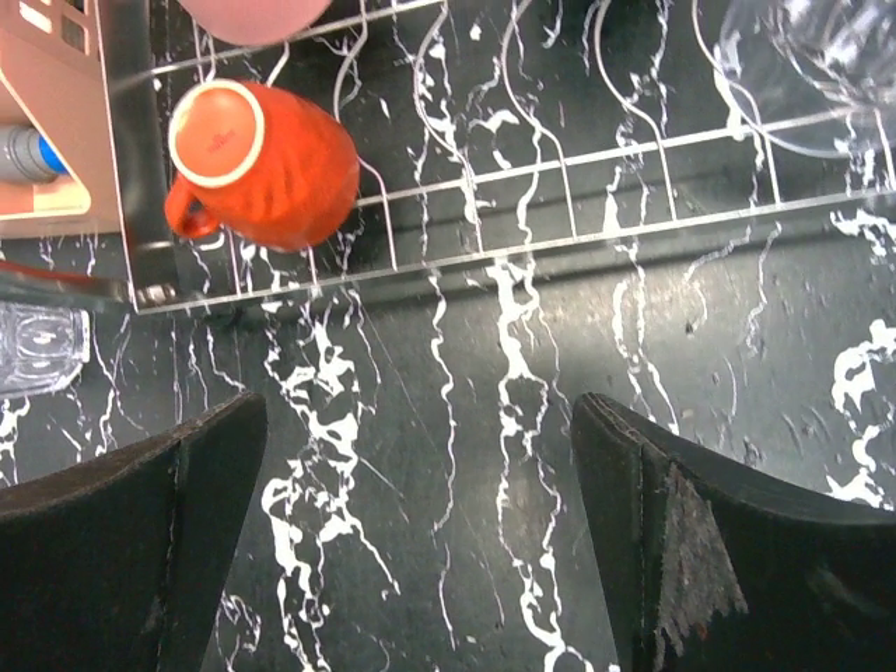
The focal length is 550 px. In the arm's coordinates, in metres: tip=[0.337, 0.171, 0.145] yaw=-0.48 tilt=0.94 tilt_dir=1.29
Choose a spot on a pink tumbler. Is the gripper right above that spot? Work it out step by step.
Pink tumbler: pixel (282, 24)
Spot straight below the gripper: (493, 383)
Gap right in the picture: about -0.083 m
Gap up in the picture: about 0.160 m
Picture right, in the arm's axes = (cos(yaw), sin(yaw)) = (cos(-0.48), sin(-0.48)) = (0.887, -0.462)
Picture up, in the arm's axes = (-sin(yaw), cos(yaw)) = (0.462, 0.887)
Move = gap right * picture right + gap up * picture up = -0.083 * (0.887, -0.462) + 0.160 * (0.462, 0.887) = (0.000, 0.180) m
New position = tip + move = (0.337, 0.171) + (0.000, 0.180) = (0.337, 0.351) m
Length of the move = sqrt(0.000^2 + 0.180^2) = 0.180 m
Lined up (within 0.02 m)? 0.180 >= 0.02, so no
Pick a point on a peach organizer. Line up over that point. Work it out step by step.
Peach organizer: pixel (51, 63)
Spot straight below the gripper: (493, 383)
Gap right in the picture: about -0.198 m
Gap up in the picture: about 0.151 m
Picture right, in the arm's axes = (cos(yaw), sin(yaw)) = (cos(-0.48), sin(-0.48)) = (0.887, -0.462)
Picture up, in the arm's axes = (-sin(yaw), cos(yaw)) = (0.462, 0.887)
Move = gap right * picture right + gap up * picture up = -0.198 * (0.887, -0.462) + 0.151 * (0.462, 0.887) = (-0.106, 0.225) m
New position = tip + move = (0.337, 0.171) + (-0.106, 0.225) = (0.231, 0.396) m
Length of the move = sqrt((-0.106)^2 + 0.225^2) = 0.249 m
Already lined up (within 0.02 m)? 0.249 >= 0.02, so no
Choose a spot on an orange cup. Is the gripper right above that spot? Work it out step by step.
Orange cup: pixel (266, 161)
Spot straight below the gripper: (493, 383)
Gap right in the picture: about -0.064 m
Gap up in the picture: about 0.082 m
Picture right, in the arm's axes = (cos(yaw), sin(yaw)) = (cos(-0.48), sin(-0.48)) = (0.887, -0.462)
Picture up, in the arm's axes = (-sin(yaw), cos(yaw)) = (0.462, 0.887)
Move = gap right * picture right + gap up * picture up = -0.064 * (0.887, -0.462) + 0.082 * (0.462, 0.887) = (-0.019, 0.102) m
New position = tip + move = (0.337, 0.171) + (-0.019, 0.102) = (0.318, 0.273) m
Length of the move = sqrt((-0.019)^2 + 0.102^2) = 0.104 m
Lined up (within 0.02 m)? 0.104 >= 0.02, so no
